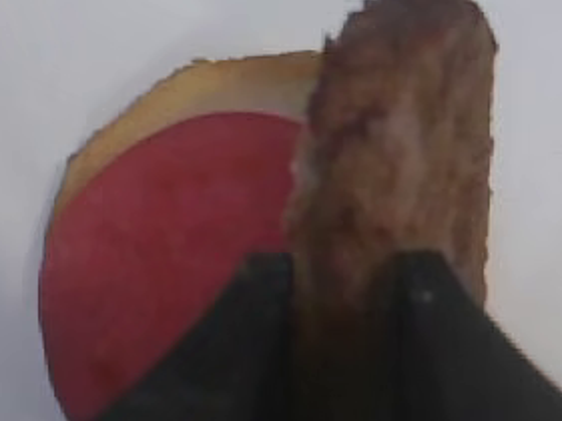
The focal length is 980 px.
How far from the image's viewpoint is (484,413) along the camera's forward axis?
80 mm

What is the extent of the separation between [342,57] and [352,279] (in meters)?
0.03

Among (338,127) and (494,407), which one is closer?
(494,407)

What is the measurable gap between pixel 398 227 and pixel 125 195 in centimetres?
10.1

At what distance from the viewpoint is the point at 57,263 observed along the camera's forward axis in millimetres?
209

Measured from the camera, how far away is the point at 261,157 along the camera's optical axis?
19.6cm

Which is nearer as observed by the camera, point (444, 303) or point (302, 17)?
point (444, 303)

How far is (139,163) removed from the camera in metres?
0.20

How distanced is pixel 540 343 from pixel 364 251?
0.12 metres

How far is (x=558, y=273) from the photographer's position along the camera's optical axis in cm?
21.8

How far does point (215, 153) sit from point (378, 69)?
86 mm

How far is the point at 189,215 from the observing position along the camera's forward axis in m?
0.20

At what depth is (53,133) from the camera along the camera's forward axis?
23.6cm

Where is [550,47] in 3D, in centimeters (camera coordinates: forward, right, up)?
(22.0, 6.2, 3.8)

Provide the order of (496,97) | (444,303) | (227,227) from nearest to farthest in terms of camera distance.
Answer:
(444,303), (227,227), (496,97)

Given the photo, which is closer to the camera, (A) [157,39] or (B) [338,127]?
(B) [338,127]

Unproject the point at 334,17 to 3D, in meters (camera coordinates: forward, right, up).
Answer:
(0.228, 0.012, 0.046)

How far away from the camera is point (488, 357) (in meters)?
0.09

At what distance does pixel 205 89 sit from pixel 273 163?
2.5 centimetres

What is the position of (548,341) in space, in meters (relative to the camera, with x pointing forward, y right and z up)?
(0.217, 0.059, -0.029)

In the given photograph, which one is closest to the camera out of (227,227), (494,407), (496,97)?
(494,407)

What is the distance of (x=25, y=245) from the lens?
0.23 m

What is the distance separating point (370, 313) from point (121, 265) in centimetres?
9.9
